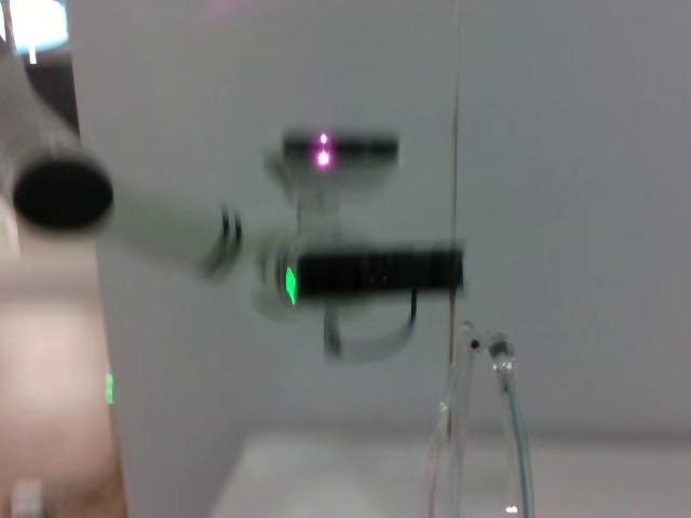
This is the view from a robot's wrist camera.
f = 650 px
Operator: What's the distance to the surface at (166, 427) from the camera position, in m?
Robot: 0.769 m
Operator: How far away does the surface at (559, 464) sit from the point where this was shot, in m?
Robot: 0.693 m
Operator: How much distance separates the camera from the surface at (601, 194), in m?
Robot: 0.678 m
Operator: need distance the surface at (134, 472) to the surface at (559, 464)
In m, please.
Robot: 0.487 m
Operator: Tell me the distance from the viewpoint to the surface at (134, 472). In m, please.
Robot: 0.784 m
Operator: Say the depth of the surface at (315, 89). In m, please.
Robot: 0.679 m
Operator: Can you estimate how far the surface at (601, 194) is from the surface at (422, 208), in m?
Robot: 0.183 m
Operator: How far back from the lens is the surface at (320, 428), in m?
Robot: 0.762 m
